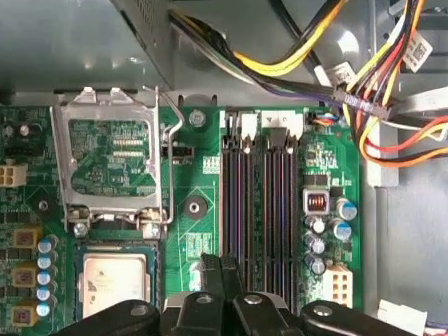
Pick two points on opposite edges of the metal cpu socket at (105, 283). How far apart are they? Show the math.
True size: about 3.3 cm
Opposite edges: (81, 285), (150, 281)
Size in the image = sqrt((150 - 81)^2 + (285 - 281)^2) = 69 px
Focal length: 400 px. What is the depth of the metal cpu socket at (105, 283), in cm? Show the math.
Distance = focal length * true size / size in the image = 400 * 3.3 / 69 = 19.1 cm
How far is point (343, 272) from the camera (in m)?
0.179
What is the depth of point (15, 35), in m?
0.099
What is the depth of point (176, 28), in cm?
18.7
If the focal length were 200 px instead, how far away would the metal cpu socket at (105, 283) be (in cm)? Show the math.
Distance = focal length * true size / size in the image = 200 * 3.3 / 69 = 9.6 cm
